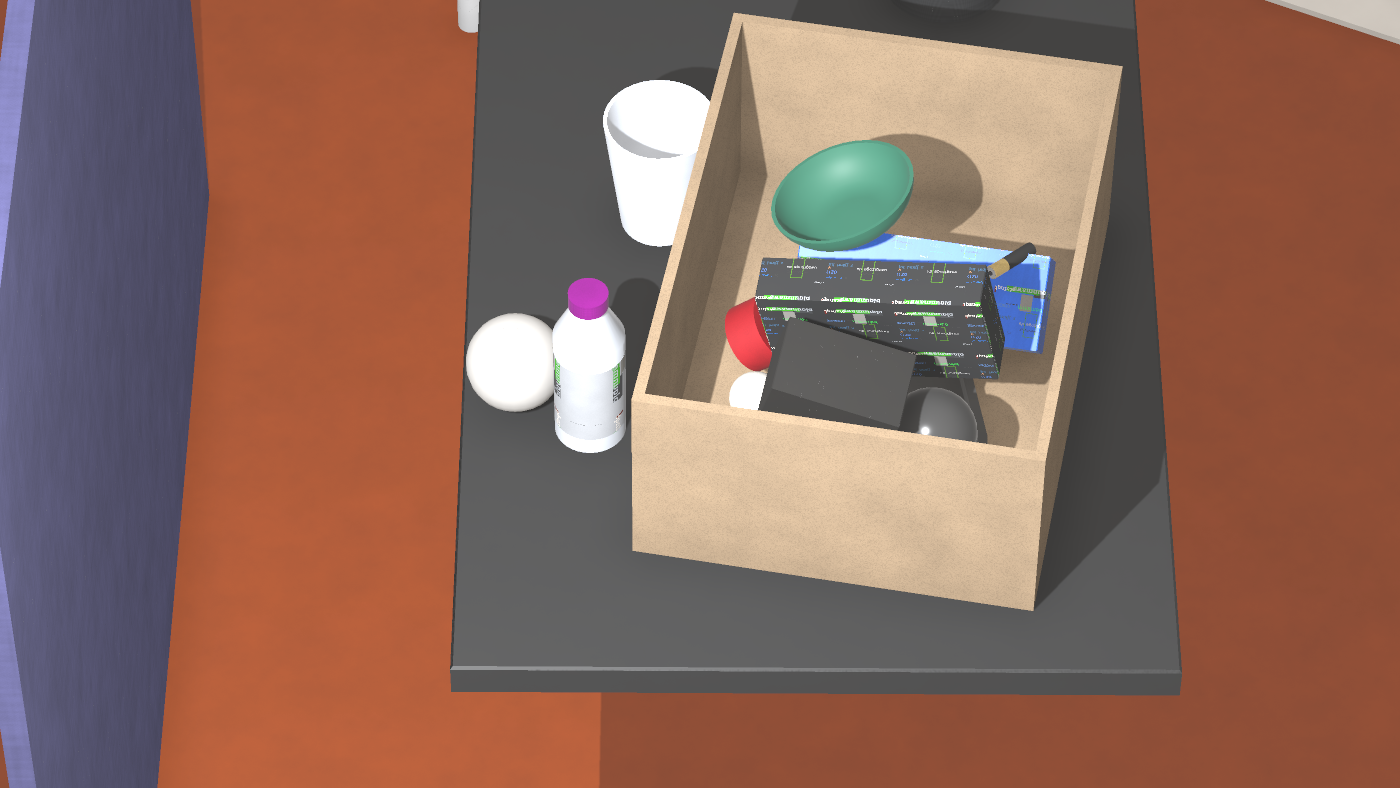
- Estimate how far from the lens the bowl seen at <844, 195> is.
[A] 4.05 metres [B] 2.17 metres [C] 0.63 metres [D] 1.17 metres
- A
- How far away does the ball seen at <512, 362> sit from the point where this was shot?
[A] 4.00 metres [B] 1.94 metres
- A
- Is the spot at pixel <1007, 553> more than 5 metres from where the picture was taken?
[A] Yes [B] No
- B
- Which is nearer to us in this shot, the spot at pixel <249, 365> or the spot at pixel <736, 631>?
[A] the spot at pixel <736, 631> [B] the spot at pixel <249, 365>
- A
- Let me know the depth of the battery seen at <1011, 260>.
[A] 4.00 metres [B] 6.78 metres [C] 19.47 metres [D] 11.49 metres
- A
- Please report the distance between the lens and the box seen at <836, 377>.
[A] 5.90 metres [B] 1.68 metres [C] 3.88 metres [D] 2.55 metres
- C
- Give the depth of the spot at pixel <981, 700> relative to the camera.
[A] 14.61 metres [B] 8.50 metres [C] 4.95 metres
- C
